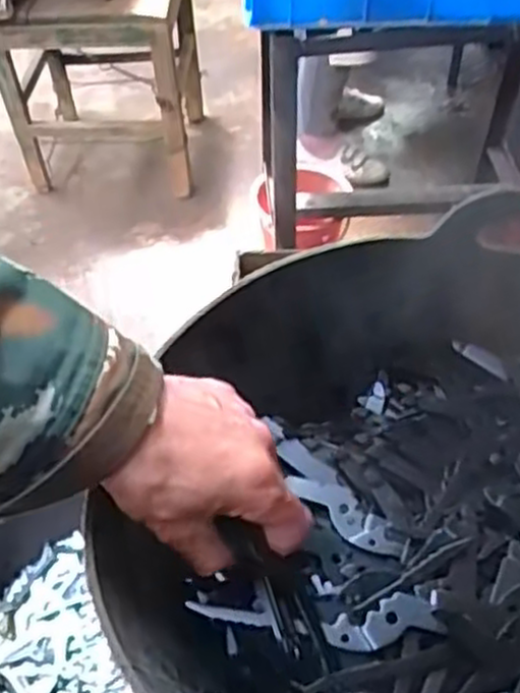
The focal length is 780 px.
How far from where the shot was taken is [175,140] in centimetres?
186.4

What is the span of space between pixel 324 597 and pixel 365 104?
1988mm

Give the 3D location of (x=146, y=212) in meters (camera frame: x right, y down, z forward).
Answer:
(-0.306, -0.358, 2.059)

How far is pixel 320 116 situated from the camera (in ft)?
6.395

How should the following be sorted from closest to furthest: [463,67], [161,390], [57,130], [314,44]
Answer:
[161,390] → [314,44] → [57,130] → [463,67]

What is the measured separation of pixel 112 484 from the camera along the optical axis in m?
0.373

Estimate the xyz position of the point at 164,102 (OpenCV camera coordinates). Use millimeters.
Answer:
(-224, -567, 1791)

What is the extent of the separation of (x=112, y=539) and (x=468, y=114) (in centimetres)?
217.2

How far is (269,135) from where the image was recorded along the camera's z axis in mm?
1283

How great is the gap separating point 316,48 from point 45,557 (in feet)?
2.882

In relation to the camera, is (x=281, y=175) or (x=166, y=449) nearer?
(x=166, y=449)

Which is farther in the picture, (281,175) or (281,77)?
(281,175)

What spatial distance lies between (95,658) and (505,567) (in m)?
0.838

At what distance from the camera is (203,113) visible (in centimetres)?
220.5

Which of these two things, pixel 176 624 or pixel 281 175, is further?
pixel 281 175

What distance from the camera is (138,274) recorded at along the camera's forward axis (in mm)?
1927

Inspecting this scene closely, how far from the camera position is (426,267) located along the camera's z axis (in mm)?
552

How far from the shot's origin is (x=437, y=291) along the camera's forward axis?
56.1 centimetres

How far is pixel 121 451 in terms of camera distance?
0.367m

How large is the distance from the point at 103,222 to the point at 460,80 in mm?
1142

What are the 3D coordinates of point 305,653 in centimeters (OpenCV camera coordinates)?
(2.3, 15.6, 39.9)

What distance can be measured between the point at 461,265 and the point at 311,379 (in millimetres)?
135

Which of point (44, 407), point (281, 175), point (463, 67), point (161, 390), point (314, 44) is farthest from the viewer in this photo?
point (463, 67)
